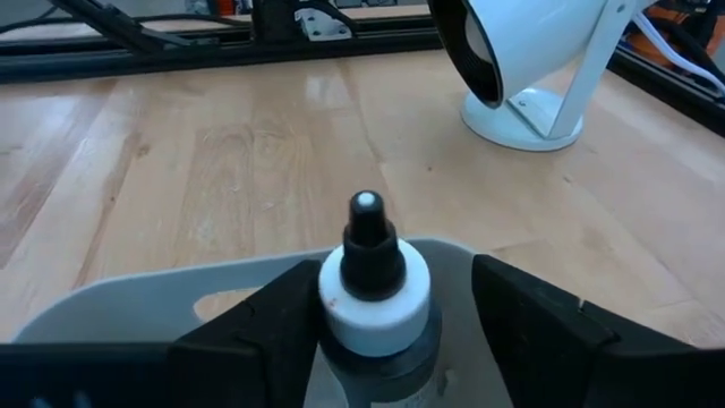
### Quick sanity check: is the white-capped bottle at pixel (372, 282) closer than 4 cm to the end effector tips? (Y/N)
Y.

